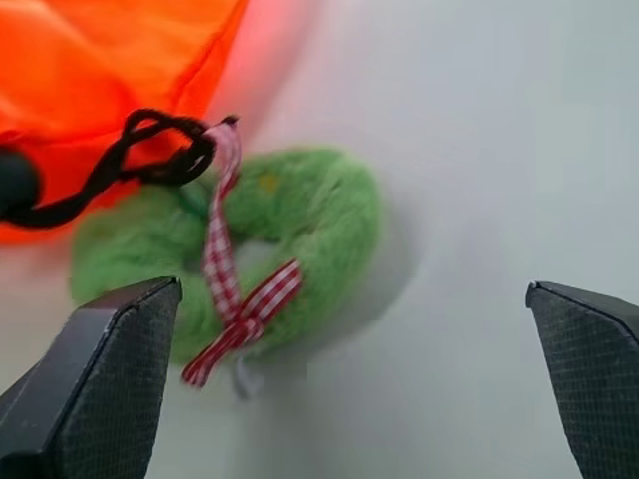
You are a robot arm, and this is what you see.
Q1. Please report the distance between the lens and the fuzzy green ball at pixel x=266, y=236.
A1. 6.0 in

Q2. Is the separation between the spot at x=282, y=407 and the camera under 2.7 in?
A2. No

Q3. Checking: how far is the spot at x=583, y=300 from my camera right now?
A3. 3.4 in

Q4. How far is the spot at x=323, y=423 from where the picture was taken?
A4. 4.9 in

Q5. What's the 3D distance the spot at x=579, y=455 to the fuzzy green ball at pixel x=266, y=236?
A5. 3.7 in

Q6. Is the camera closer to the spot at x=347, y=6 than to the spot at x=394, y=444?
A6. No

Q7. Check: the spot at x=579, y=455 nearer than 8 in to camera?
A7. Yes

Q8. dist the spot at x=583, y=300 to the spot at x=394, y=444?
A8. 2.3 in

